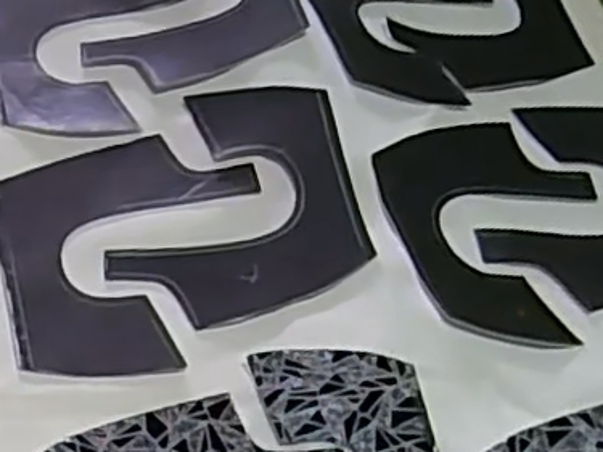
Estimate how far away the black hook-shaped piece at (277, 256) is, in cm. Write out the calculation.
Edges: (105, 256), (374, 254)
Actual size ≈ 18.6 cm
Size in the image = √((374 - 105)² + (256 - 254)²) = 269 px
Focal length ≈ 960 px
Depth = focal length · actual size / size in the image = 960 · 18.6 / 269 = 66.4 cm
